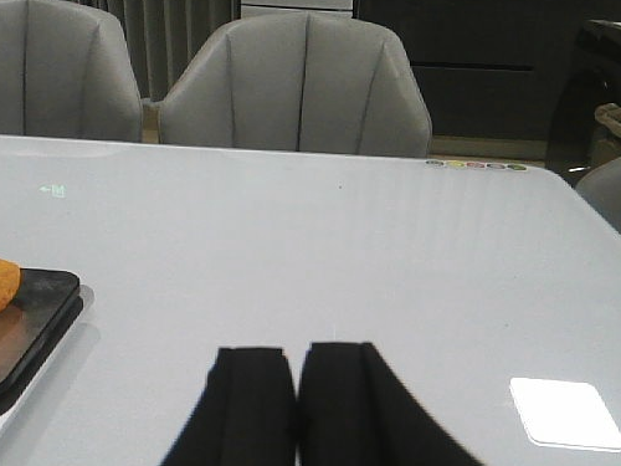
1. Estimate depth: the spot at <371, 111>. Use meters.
Roughly 1.08 meters.
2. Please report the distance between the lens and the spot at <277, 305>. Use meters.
Roughly 0.50 meters.
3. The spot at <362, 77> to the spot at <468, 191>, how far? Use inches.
Roughly 16 inches.
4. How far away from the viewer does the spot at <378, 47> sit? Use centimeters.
Roughly 109 centimeters.
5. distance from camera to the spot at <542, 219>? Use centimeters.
Roughly 70 centimeters.
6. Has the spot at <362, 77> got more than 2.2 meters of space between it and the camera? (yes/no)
No.
